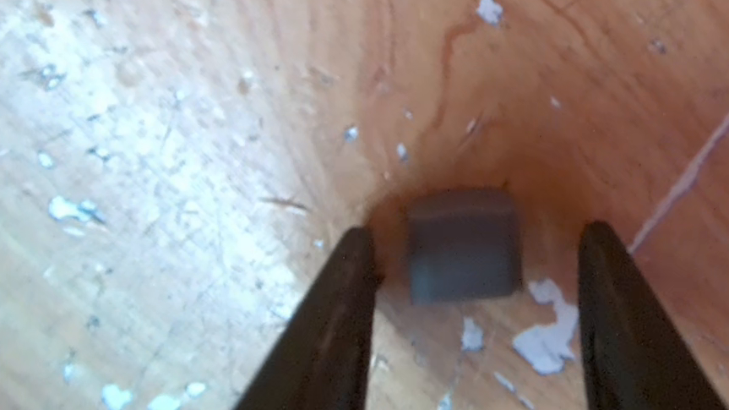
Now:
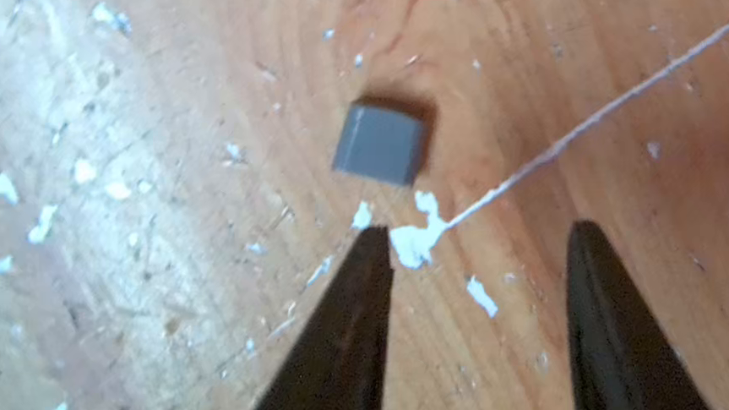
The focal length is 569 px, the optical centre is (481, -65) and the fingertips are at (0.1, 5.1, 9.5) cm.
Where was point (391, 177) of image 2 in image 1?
[492, 280]
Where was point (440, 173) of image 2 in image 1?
[553, 252]
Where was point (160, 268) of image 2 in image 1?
out of view
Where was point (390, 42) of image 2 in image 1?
[435, 114]
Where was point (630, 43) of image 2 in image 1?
out of view
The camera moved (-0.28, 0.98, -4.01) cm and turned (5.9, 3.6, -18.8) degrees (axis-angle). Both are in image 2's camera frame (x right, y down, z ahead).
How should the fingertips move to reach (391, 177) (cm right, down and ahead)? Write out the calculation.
In image 1: (492, 280)
Lens distortion: small
Corrected for the turn = (492, 280) rotated by (-5.9, -3.6, 18.8) degrees = (326, 345)
Disparity in y = 345 - 177 = 168 px
Pixels from centre = 345 - (-65) = 410 px
Depth = (focal length × move down - pixels from centre × move ahead) / disparity = (569 × 0.98 - 410 × (-4.01)) / 168 = (557.62 - (-1644.1)) / 168 = 2201.72 / 168 = 13.1 cm
Right of the camera ≈ -2.1 cm
Down from the camera ≈ 5.2 cm
From the fingertips = (right, down, depth) - fingertips = (-2.1, 5.2, 13.1) - (0.1, 5.1, 9.5) = (-2.2, 0.1, 3.6) cm
Between the fingers? no
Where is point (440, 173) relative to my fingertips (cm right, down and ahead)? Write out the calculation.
In image 1: (553, 252)
Lens distortion: small
Corrected for the turn = (553, 252) rotated by (-5.9, -3.6, 18.8) degrees = (398, 334)
Disparity in y = 334 - 173 = 161 px
Pixels from centre = 334 - (-65) = 399 px
Depth = (focal length × move down - pixels from centre × move ahead) / disparity = (569 × 0.98 - 399 × (-4.01)) / 161 = (557.62 - (-1599.99)) / 161 = 2157.61 / 161 = 13.4 cm
Right of the camera ≈ -1.0 cm
Down from the camera ≈ 5.2 cm
From the fingertips = (right, down, depth) - fingertips = (-1.0, 5.2, 13.4) - (0.1, 5.1, 9.5) = (-1.1, 0.1, 3.9) cm
Between the fingers? no
